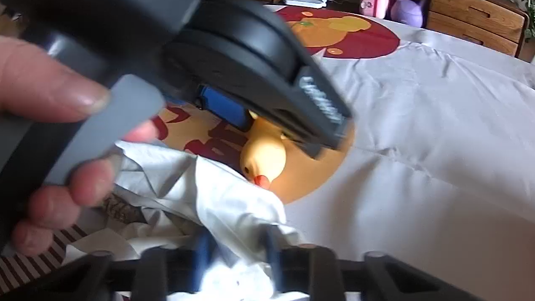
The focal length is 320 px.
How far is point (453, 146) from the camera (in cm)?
21.6
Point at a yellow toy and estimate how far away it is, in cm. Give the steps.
Location: (263, 153)
Opposite edges: (243, 147), (286, 158)
Size in pixels = sqrt((286 - 243)**2 + (158 - 147)**2) = 44 px
Physical size ~ 2.7 cm
Distance = focal length * physical size / size in pixels = 320 * 2.7 / 44 = 19.6 cm
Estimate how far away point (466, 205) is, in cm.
17.0
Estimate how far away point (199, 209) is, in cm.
14.6
